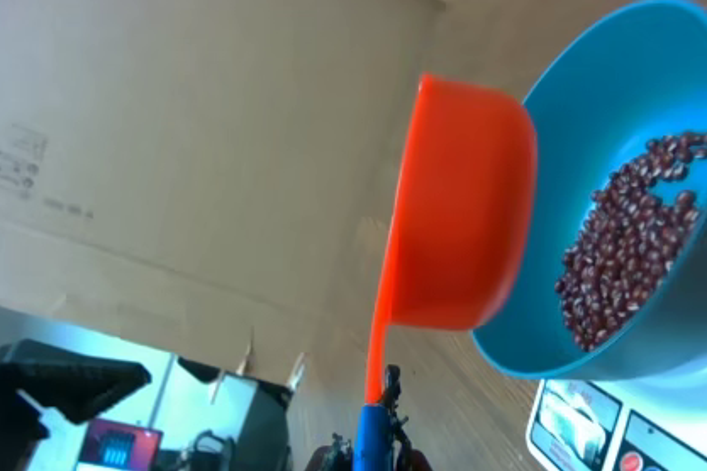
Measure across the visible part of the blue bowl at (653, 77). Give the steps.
Actual span ≈ 13.9 cm
Edge pixels: (613, 378), (694, 5)
Span in the image = sqrt((694 - 613)^2 + (378 - 5)^2) = 382 px
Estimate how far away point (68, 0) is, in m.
0.823
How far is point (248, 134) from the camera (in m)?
0.955
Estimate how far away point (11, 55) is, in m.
0.828
